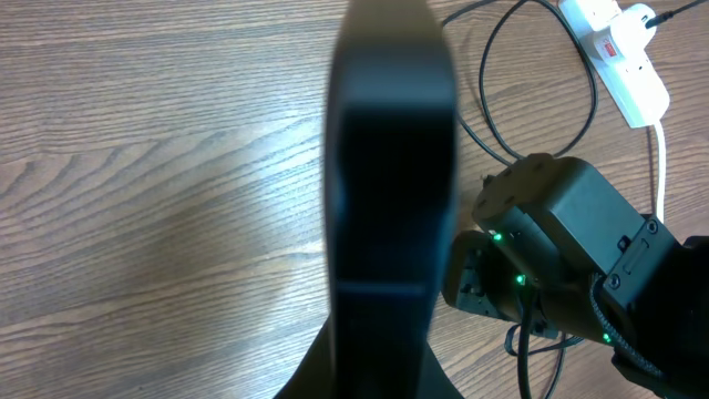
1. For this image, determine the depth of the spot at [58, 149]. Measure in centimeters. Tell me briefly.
It's roughly 28.8 cm from the lens.
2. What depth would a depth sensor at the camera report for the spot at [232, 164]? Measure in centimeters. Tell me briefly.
Somewhere near 33.0 cm.
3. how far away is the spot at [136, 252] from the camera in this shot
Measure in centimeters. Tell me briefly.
Close to 30.5 cm.
